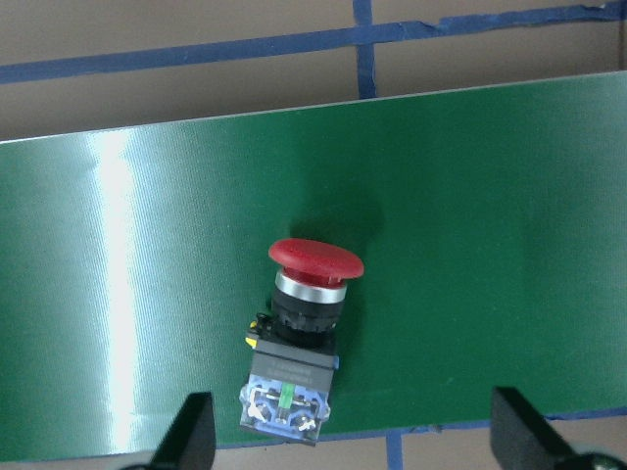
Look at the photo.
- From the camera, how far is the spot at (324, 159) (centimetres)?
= 20
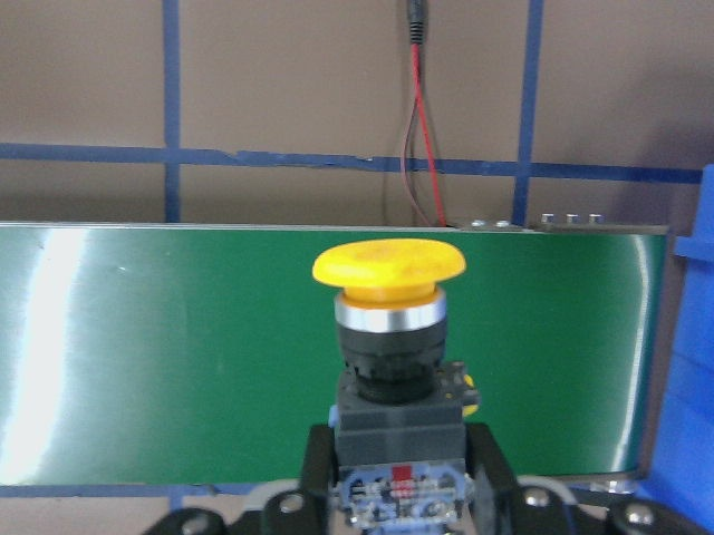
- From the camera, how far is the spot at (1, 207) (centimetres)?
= 34
